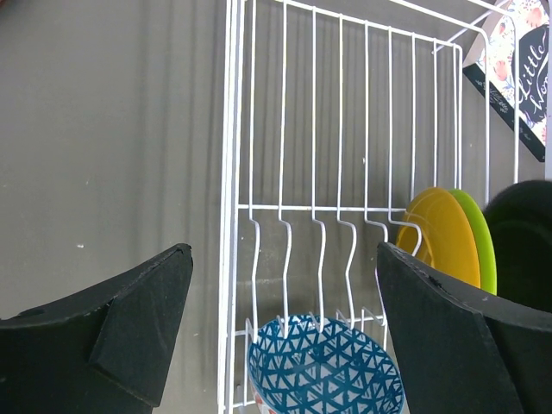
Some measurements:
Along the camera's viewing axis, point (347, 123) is 351 millimetres out.
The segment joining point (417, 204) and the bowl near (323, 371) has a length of 170 millimetres.
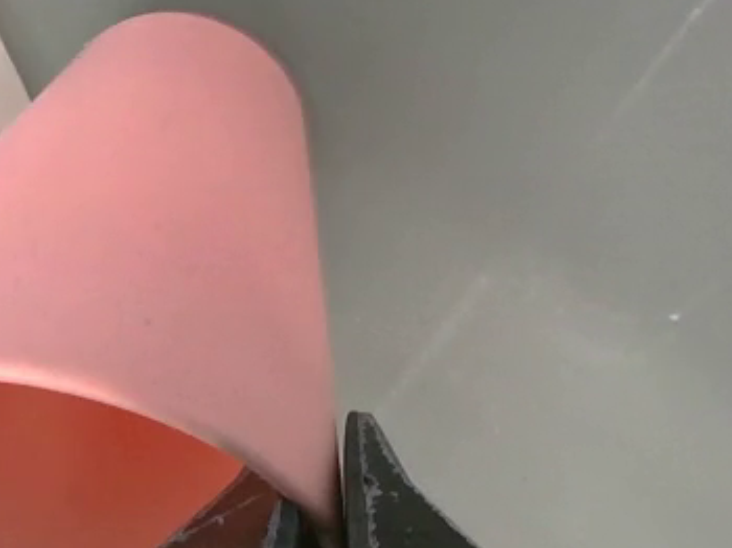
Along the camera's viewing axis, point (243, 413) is 101 millimetres out.
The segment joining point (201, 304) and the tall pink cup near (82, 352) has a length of 21 millimetres.
